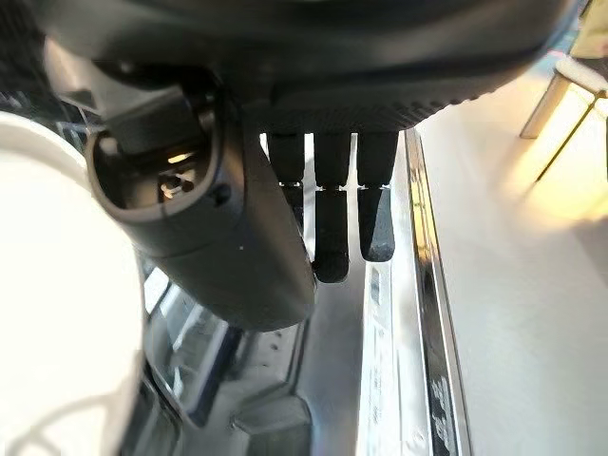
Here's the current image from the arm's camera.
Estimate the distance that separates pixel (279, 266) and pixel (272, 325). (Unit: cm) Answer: 2.7
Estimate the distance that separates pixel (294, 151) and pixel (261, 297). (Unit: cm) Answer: 6.8
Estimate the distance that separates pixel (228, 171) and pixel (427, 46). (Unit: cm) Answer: 3.8
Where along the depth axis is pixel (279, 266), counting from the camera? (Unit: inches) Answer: 2.9
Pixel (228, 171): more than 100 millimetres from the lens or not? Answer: No.
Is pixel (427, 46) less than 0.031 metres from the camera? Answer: No.
